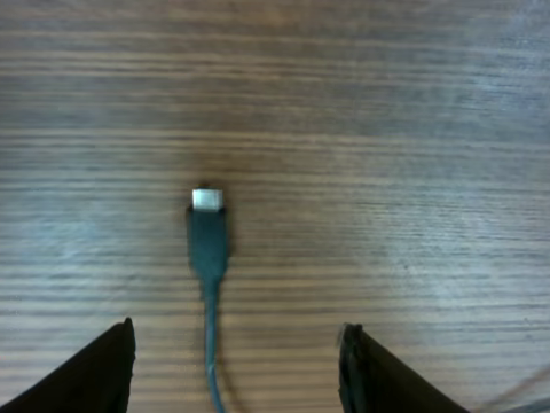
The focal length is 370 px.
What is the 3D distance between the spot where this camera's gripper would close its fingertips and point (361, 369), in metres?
0.031

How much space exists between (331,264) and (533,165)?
70mm

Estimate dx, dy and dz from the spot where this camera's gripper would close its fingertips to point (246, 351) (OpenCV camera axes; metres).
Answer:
(-0.002, 0.022, 0.051)

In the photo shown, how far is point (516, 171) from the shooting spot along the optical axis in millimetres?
124

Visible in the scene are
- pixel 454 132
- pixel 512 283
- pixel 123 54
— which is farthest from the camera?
pixel 512 283

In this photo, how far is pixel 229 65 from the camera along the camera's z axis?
9.8 cm

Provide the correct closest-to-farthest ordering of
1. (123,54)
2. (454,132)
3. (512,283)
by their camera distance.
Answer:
(123,54)
(454,132)
(512,283)

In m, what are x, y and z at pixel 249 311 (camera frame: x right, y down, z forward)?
(-0.010, 0.039, 0.137)

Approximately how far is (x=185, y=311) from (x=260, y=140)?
6.9cm

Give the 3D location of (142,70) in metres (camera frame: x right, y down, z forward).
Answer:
(-0.035, -0.036, 0.095)

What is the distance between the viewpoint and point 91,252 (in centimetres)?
11.7

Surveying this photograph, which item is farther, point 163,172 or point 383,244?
point 383,244

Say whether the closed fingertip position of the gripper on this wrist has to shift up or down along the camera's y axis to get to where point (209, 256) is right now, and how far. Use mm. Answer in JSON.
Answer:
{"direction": "up", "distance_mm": 18}

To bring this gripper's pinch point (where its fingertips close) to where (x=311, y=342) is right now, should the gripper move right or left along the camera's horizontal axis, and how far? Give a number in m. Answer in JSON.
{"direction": "right", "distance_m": 0.024}

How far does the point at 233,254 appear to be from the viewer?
124 millimetres

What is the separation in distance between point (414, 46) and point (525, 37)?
0.030 meters

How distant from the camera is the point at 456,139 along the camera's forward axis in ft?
0.382

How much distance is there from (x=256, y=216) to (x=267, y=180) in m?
0.013

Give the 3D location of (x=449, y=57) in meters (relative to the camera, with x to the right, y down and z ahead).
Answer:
(0.047, -0.040, 0.105)

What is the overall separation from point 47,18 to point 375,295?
0.133m

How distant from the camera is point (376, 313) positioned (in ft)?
0.475

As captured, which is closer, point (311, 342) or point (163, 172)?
point (163, 172)

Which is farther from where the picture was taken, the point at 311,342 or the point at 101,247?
the point at 311,342

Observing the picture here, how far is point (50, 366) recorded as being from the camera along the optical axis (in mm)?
138

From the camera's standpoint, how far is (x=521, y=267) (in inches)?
5.64

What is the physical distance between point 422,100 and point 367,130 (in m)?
0.017

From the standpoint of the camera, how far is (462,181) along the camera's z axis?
12.3cm
